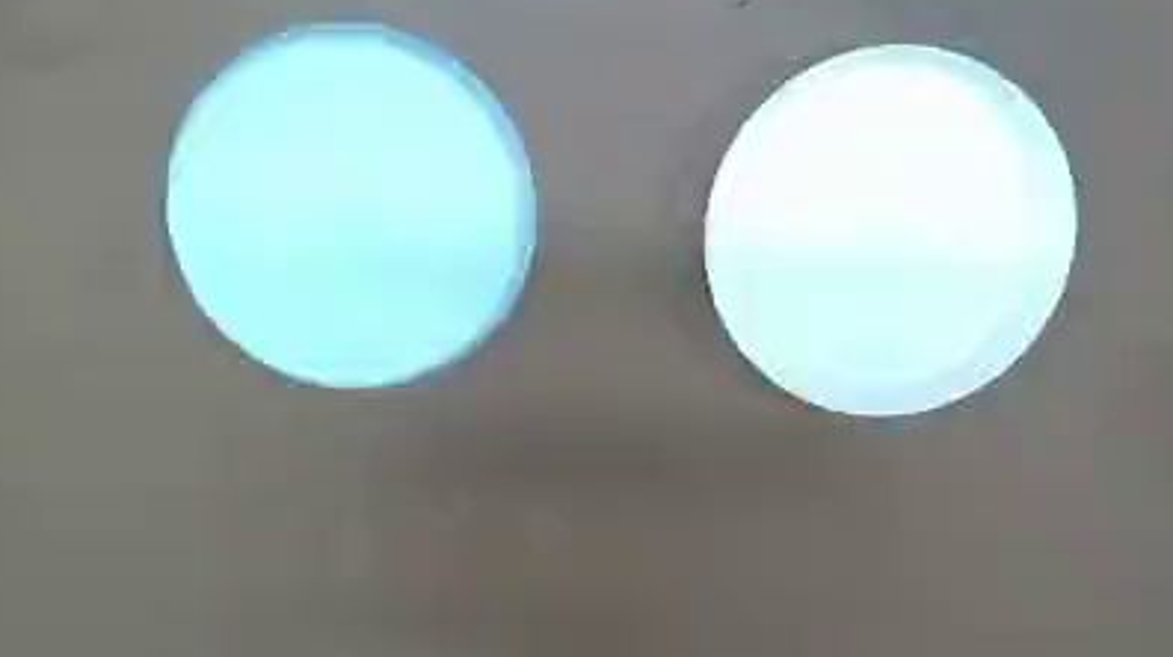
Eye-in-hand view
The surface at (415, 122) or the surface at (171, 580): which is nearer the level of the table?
The surface at (171, 580).
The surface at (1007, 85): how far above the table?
Approximately 0.026 m.
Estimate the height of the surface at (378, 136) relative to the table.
Approximately 0.023 m.
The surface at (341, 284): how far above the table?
Approximately 0.024 m.
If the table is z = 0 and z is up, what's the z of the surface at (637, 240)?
Approximately 0.000 m.
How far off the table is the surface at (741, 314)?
Approximately 0.016 m.
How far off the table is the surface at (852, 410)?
Approximately 0.015 m.
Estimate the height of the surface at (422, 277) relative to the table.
Approximately 0.025 m.
